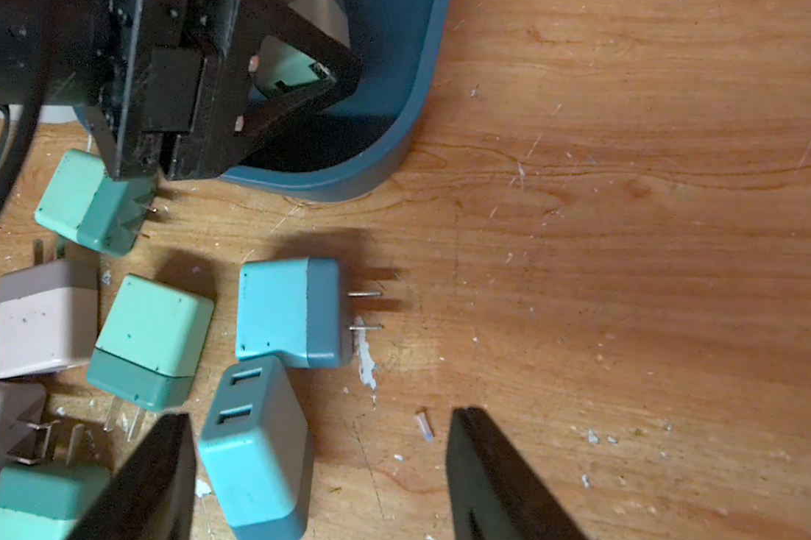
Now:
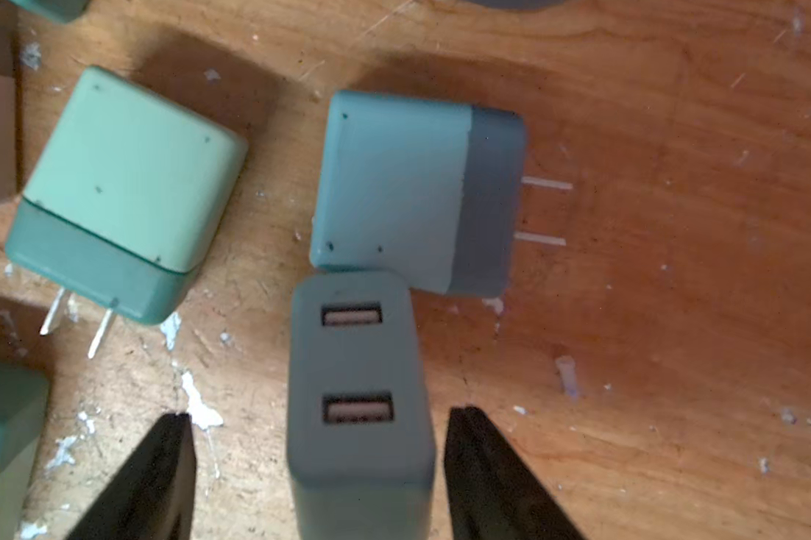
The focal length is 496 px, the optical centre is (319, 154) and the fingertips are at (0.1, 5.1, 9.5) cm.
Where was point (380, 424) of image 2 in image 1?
[243, 418]
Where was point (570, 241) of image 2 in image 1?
[408, 331]
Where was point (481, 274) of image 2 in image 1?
[323, 350]
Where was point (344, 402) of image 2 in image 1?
[223, 412]
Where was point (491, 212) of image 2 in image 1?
[324, 313]
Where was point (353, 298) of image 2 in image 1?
[249, 371]
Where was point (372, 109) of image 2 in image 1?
[259, 269]
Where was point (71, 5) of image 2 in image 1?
[124, 246]
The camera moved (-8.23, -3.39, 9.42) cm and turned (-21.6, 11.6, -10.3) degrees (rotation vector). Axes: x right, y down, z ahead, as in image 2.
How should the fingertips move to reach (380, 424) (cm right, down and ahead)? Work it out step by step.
Match in image 1: (243, 418)
Lens distortion: small
Without the rotation = (243, 418) rotated by (21.6, -11.6, 10.3) degrees = (121, 194)
Disparity in x = 121 - 380 = -259 px
Pixels from centre = 121 - 319 = -198 px
Depth = (focal length · move right - pixels from centre · move ahead) / disparity = (496 · (-8.23) - (-198) · 9.42) / (-259) = (-4082.08 - (-1865.16)) / (-259) = -2216.92 / (-259) = 8.6 cm
Right of the camera ≈ 1.1 cm
Down from the camera ≈ 4.3 cm
From the fingertips = (right, down, depth) - fingertips = (1.1, 4.3, 8.6) - (0.1, 5.1, 9.5) = (1.0, -0.8, -0.9) cm
If I closed now, would that point be between the fingertips? maybe
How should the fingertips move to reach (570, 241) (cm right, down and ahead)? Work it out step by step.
Match in image 1: (408, 331)
Lens distortion: small
Without the rotation = (408, 331) rotated by (21.6, -11.6, 10.3) degrees = (289, 140)
Disparity in x = 289 - 570 = -281 px
Pixels from centre = 289 - 319 = -30 px
Depth = (focal length · move right - pixels from centre · move ahead) / disparity = (496 · (-8.23) - (-30) · 9.42) / (-281) = (-4082.08 - (-282.6)) / (-281) = -3799.48 / (-281) = 13.5 cm
Right of the camera ≈ 6.9 cm
Down from the camera ≈ 2.2 cm
From the fingertips = (right, down, depth) - fingertips = (6.9, 2.2, 13.5) - (0.1, 5.1, 9.5) = (6.8, -2.9, 4.0) cm
If I closed now, would that point be between the fingertips? no
